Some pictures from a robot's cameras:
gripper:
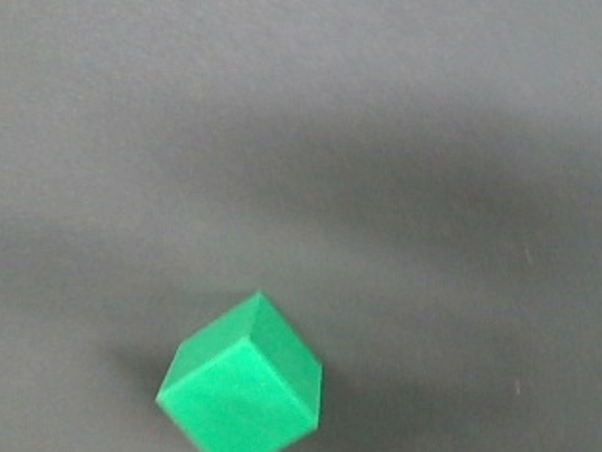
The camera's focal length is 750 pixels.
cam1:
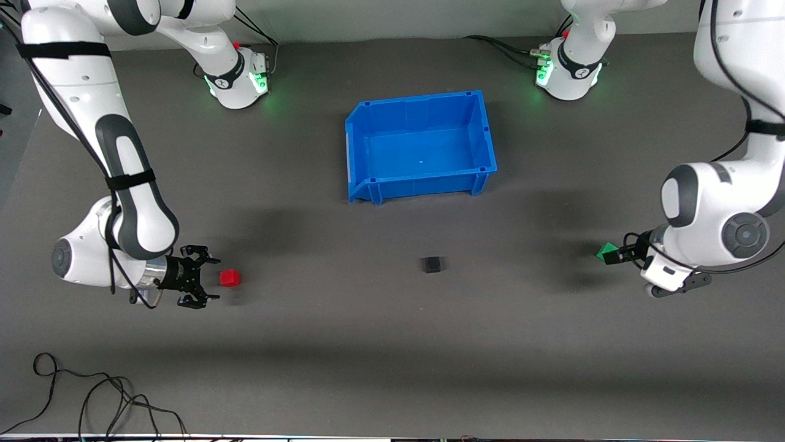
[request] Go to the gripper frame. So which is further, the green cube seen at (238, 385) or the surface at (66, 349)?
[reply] The surface at (66, 349).
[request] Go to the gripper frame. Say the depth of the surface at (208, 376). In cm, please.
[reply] 21.3 centimetres.
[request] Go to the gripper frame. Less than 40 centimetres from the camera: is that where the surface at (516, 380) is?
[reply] Yes.
